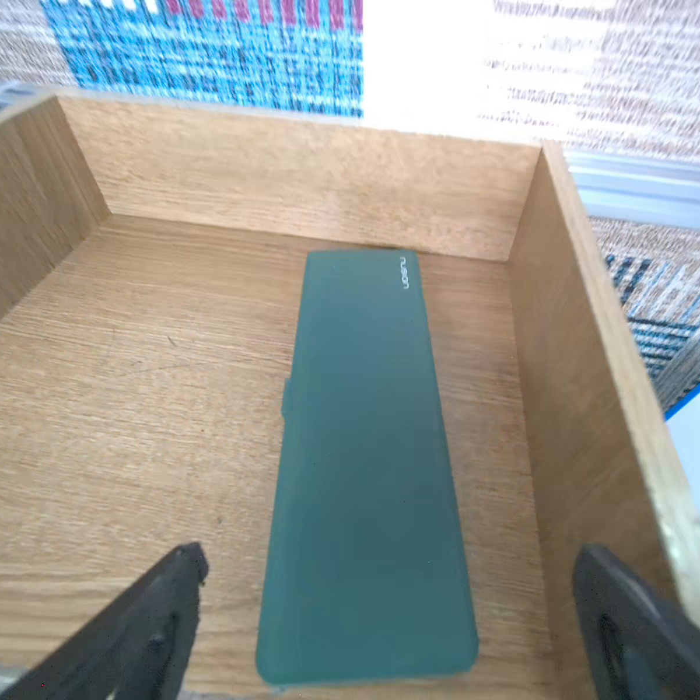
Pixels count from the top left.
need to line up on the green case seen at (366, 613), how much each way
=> Left by 0.008 meters and down by 0.038 meters
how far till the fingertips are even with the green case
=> 0.014 meters
